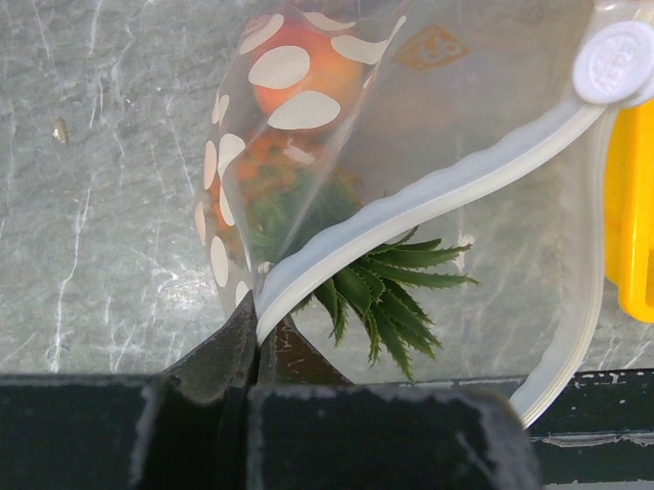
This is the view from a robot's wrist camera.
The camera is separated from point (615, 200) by 33.2 cm.
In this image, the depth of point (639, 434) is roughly 42.2 cm.
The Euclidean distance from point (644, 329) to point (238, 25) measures 41.5 cm.
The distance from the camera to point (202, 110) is 33.8 cm.
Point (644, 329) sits 39.8 cm from the camera.
